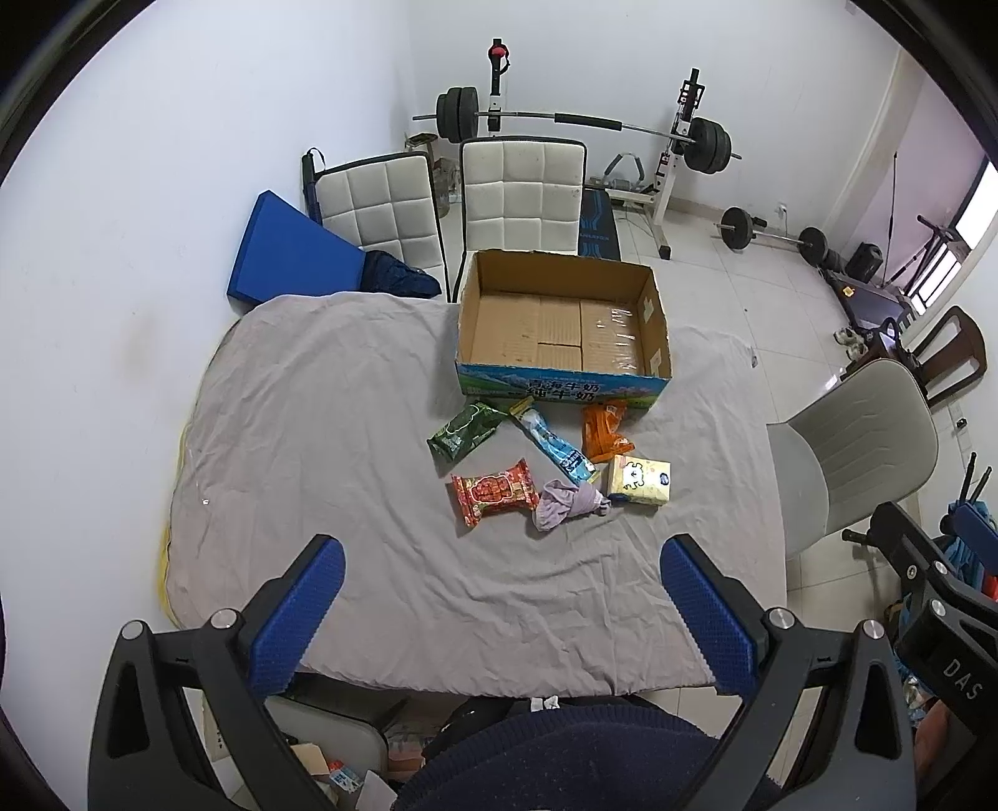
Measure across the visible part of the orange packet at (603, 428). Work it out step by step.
Real size ~ 8.6 cm
Edges: (599, 403), (610, 460)
Size in the image = sqrt((610 - 599)**2 + (460 - 403)**2) = 58 px
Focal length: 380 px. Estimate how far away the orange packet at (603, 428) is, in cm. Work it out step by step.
Distance from the camera = focal length * real size / size in the image = 380 * 8.6 / 58 = 56.3 cm
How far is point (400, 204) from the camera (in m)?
1.056
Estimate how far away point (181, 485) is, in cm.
48.0
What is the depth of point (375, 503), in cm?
49.9
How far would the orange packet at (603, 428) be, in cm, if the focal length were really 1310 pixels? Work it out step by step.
Distance from the camera = focal length * real size / size in the image = 1310 * 8.6 / 58 = 194.2 cm
